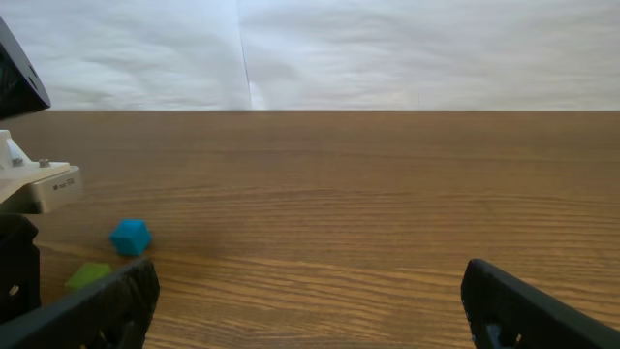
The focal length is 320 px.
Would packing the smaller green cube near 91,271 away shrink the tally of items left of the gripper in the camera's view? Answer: yes
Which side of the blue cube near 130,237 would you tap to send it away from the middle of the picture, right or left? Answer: right
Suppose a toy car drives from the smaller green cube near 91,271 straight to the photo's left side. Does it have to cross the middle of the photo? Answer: no
